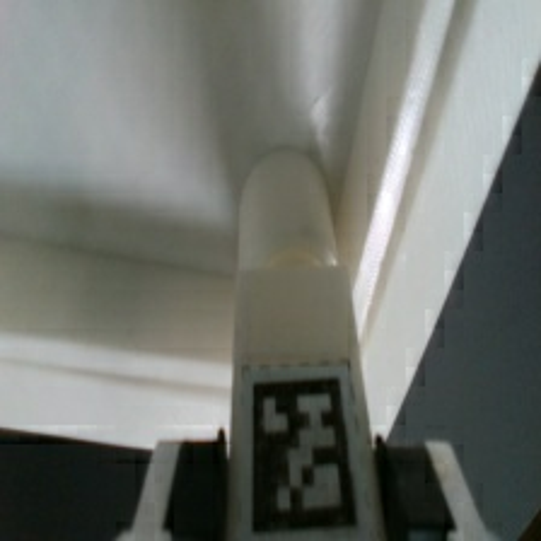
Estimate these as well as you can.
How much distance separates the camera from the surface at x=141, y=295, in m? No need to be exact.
Close to 0.14 metres.

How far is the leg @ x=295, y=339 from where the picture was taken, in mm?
82 millimetres.

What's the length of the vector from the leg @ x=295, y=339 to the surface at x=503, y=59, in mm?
I'd say 65 millimetres.

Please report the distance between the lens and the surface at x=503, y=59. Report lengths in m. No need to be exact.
Maybe 0.09 metres.

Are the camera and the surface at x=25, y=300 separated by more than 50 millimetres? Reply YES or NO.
YES

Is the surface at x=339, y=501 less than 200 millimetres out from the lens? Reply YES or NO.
YES

